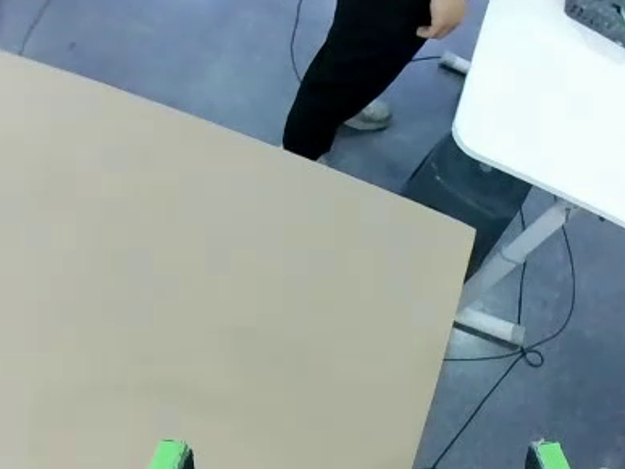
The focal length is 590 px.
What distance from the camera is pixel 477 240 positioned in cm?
151.7

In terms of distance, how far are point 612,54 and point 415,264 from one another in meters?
0.72

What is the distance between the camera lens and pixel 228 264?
2.493ft

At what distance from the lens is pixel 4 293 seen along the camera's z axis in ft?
2.29

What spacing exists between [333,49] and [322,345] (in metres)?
0.79

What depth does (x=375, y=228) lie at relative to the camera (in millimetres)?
816

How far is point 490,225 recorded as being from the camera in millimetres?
1458

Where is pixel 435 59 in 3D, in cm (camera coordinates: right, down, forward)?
(46.4, -68.6, 216.9)

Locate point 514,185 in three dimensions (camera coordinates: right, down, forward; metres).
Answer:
(0.520, -0.134, 1.452)

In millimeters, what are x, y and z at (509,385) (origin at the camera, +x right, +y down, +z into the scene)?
(595, 454, 1658)

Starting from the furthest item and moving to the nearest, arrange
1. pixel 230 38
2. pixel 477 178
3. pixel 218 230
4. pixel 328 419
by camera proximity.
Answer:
pixel 230 38, pixel 477 178, pixel 218 230, pixel 328 419

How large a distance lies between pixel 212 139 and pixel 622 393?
159.4cm

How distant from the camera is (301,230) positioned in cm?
79.7

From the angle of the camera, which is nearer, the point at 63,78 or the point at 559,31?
the point at 63,78

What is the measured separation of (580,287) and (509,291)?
0.937ft

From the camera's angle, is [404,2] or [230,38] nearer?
[404,2]

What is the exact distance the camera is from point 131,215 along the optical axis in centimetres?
76.8

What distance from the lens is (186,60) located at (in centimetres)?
199.2

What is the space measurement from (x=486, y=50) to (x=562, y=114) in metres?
0.18

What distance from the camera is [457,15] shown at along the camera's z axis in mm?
1027

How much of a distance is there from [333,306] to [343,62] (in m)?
0.71

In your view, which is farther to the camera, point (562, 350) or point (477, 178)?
point (562, 350)

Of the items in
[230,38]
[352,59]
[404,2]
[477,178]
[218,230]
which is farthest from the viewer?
[230,38]
